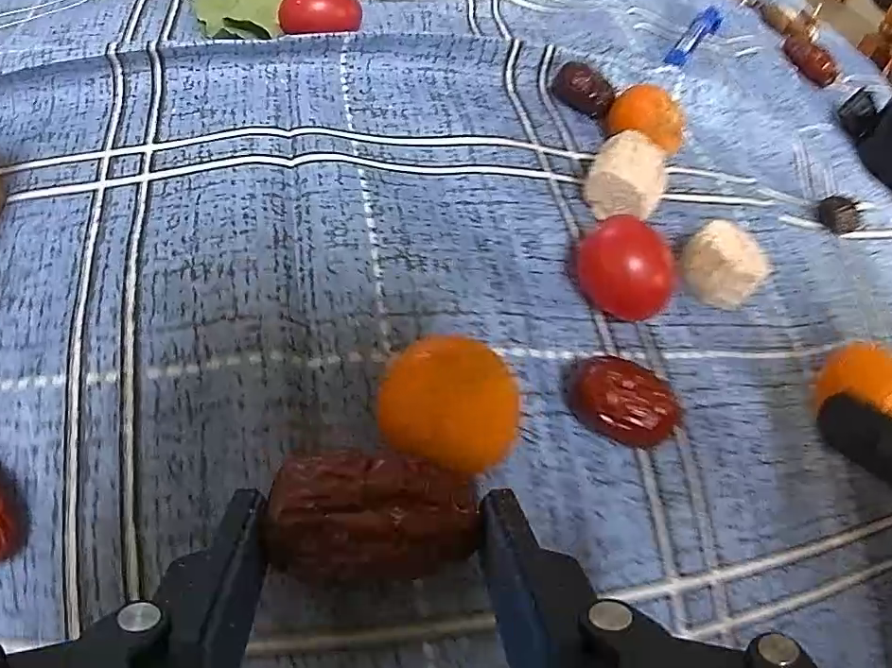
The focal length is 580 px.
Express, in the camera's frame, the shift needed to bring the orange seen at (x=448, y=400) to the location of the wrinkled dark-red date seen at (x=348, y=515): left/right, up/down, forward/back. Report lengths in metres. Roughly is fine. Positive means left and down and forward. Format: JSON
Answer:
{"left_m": 0.02, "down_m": 0.02, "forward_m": -0.02}
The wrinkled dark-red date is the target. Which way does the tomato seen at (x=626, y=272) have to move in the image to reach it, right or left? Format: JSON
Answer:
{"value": "left"}
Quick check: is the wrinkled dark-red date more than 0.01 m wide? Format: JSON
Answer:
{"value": true}
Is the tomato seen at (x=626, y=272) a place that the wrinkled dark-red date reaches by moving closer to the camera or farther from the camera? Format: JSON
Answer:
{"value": "farther"}
